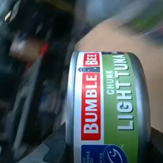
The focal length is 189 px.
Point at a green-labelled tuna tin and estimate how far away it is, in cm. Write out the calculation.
Position in the image: (110, 106)
Endpoints: (66, 125), (149, 125)
Apparent size = 149 - 66 = 83 px
Physical size ≈ 3.4 cm
Distance from the camera = focal length · physical size / apparent size = 189 · 3.4 / 83 = 7.7 cm
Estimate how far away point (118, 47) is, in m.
0.249
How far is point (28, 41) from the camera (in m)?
2.079
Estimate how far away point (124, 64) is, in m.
0.091
